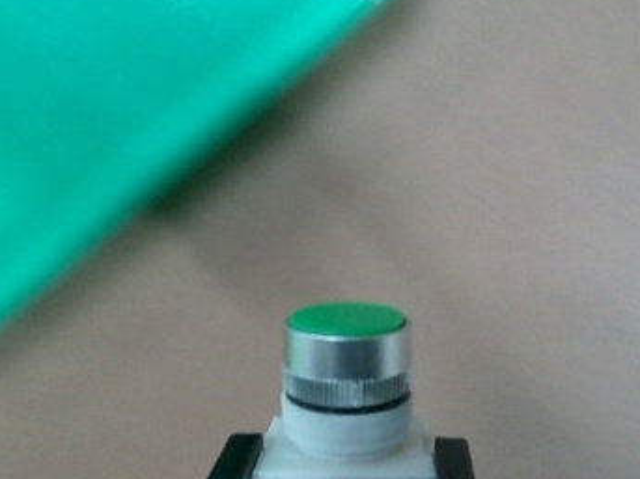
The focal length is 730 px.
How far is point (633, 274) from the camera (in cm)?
25.5
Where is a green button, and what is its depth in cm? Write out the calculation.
Location: (331, 319)
Endpoints: (288, 319), (405, 319)
Size in the image = 405 − 288 = 117 px
Actual size ≈ 2.4 cm
Distance = focal length × actual size ÷ size in the image = 730 × 2.4 ÷ 117 = 15.0 cm
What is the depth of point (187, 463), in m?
0.284
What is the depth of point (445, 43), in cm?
24.8
